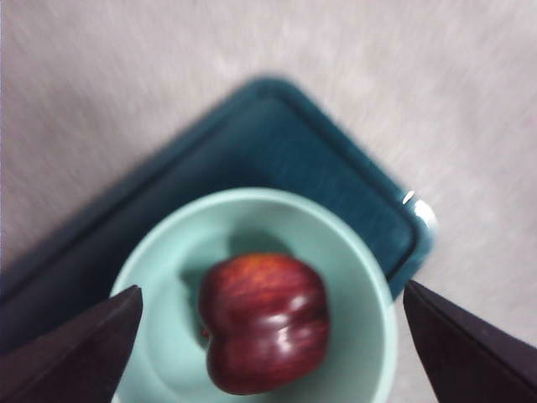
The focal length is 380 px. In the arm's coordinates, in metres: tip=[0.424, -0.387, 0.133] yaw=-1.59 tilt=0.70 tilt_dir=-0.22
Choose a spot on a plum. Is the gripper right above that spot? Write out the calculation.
Plum: pixel (265, 323)
Spot straight below the gripper: (258, 304)
Offset right in the image ≈ 0.003 m
Offset up in the image ≈ -0.008 m
Image right, in the arm's axes = (cos(yaw), sin(yaw)) = (cos(-1.59), sin(-1.59)) = (-0.019, -1.000)
Image up, in the arm's axes = (-sin(yaw), cos(yaw)) = (1.000, -0.019)
Move = offset right × image right + offset up × image up = 0.003 × (-0.019, -1.000) + (-0.008) × (1.000, -0.019) = (-0.008, -0.003) m
Target = tip + move = (0.424, -0.387) + (-0.008, -0.003) = (0.416, -0.390) m
Length of the move = √((-0.008)² + (-0.003)²) = 0.009 m
Lined up (within 0.02 m)? 0.009 < 0.02, so yes
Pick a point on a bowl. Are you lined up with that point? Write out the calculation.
Bowl: pixel (361, 277)
Spot straight below the gripper: (258, 304)
Offset right in the image ≈ 0.052 m
Offset up in the image ≈ 0.013 m
Image right, in the arm's axes = (cos(yaw), sin(yaw)) = (cos(-1.59), sin(-1.59)) = (-0.019, -1.000)
Image up, in the arm's axes = (-sin(yaw), cos(yaw)) = (1.000, -0.019)
Move = offset right × image right + offset up × image up = 0.052 × (-0.019, -1.000) + 0.013 × (1.000, -0.019) = (0.012, -0.052) m
Target = tip + move = (0.424, -0.387) + (0.012, -0.052) = (0.436, -0.439) m
Length of the move = √(0.012² + (-0.052)²) = 0.053 m
Lined up (within 0.02 m)? 0.053 ≥ 0.02, so no
